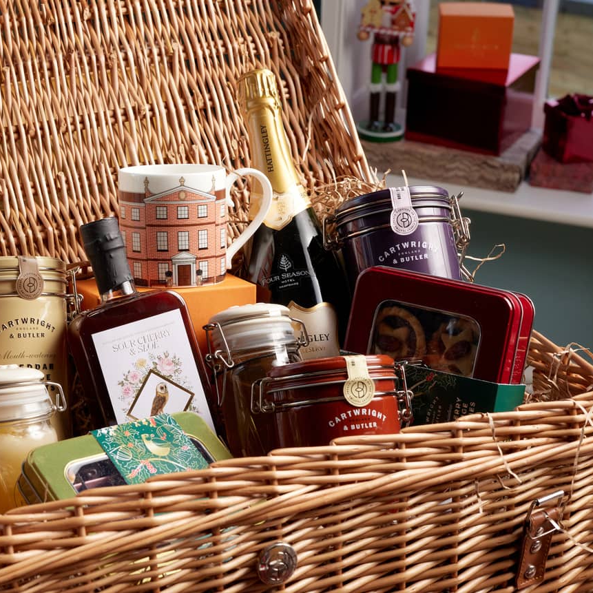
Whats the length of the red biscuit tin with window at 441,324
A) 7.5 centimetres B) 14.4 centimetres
B) 14.4 centimetres
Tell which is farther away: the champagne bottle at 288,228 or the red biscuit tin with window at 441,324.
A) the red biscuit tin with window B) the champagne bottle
B) the champagne bottle
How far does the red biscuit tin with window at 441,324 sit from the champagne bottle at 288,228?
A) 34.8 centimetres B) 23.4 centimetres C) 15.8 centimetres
B) 23.4 centimetres
